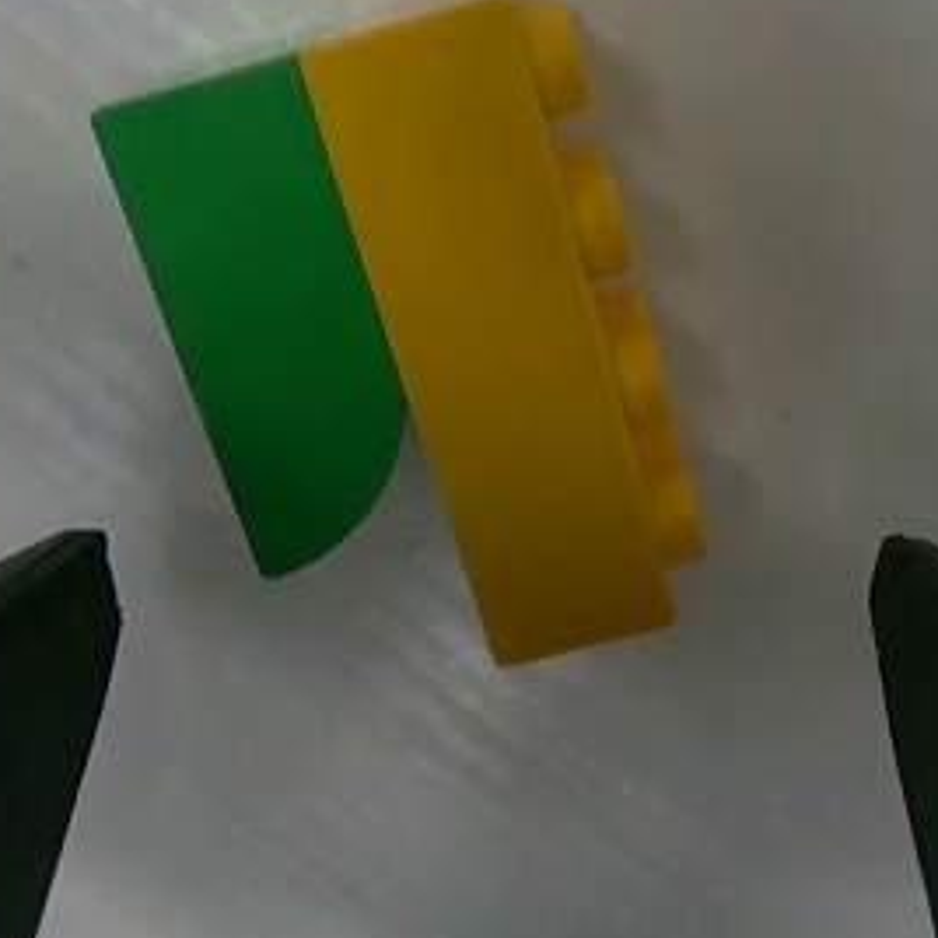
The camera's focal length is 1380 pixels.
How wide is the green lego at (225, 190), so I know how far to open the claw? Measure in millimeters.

18 millimeters.

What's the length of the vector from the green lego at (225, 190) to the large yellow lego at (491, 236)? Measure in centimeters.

2.4 centimeters.

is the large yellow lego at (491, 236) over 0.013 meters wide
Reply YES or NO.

YES.

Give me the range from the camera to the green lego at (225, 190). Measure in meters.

0.121 meters.

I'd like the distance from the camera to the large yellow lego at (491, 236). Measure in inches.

4.8 inches.

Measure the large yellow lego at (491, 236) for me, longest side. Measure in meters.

0.061 meters.

